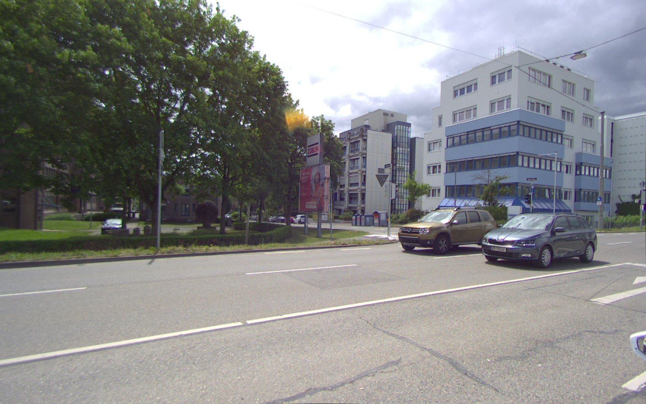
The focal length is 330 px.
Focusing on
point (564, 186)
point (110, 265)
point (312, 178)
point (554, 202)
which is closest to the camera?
point (110, 265)

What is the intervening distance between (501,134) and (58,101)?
44583 millimetres

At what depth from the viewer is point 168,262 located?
865 cm

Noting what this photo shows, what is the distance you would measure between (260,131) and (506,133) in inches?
1264

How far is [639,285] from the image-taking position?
21.9ft

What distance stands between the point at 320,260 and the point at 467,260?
14.0ft

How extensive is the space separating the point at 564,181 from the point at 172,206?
186 feet

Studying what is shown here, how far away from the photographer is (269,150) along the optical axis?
2291 centimetres

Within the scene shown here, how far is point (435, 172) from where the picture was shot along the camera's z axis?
5324 cm

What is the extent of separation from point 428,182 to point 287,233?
1498 inches

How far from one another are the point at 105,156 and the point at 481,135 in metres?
44.2

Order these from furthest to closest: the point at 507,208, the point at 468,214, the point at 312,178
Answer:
the point at 507,208, the point at 312,178, the point at 468,214

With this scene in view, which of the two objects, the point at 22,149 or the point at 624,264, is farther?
the point at 22,149

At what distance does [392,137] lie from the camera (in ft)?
235

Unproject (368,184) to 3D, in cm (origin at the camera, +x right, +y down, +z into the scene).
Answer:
(873, -383, 6769)

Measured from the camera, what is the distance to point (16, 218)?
31.2 m

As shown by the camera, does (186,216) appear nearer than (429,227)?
No

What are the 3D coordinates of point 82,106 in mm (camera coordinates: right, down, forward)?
(-10360, -3996, 14113)

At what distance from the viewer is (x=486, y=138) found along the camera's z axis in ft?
146

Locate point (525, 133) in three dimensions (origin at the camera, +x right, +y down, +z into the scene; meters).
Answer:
(25.44, -8.68, 42.09)

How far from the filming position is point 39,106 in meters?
11.8

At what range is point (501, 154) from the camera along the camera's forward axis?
42.6m

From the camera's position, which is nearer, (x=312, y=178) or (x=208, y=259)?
(x=208, y=259)
